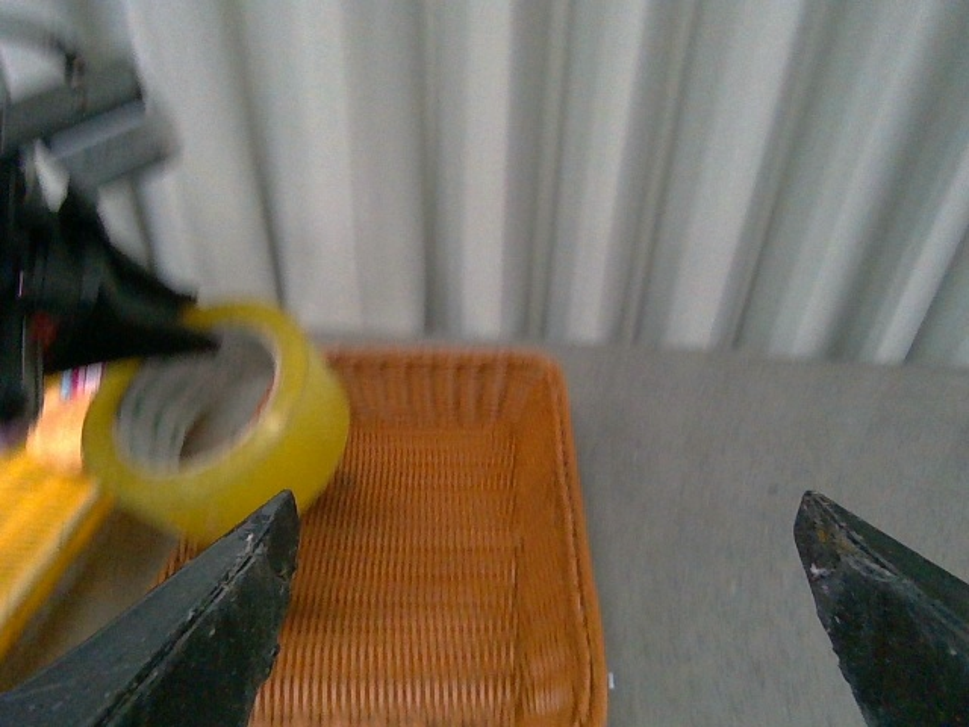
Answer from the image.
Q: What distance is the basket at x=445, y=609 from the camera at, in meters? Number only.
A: 0.38
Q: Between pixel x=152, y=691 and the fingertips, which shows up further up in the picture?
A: the fingertips
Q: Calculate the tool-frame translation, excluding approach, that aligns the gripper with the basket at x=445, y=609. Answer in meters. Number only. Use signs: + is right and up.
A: (-0.03, -0.26)
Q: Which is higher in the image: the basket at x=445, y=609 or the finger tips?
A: the finger tips
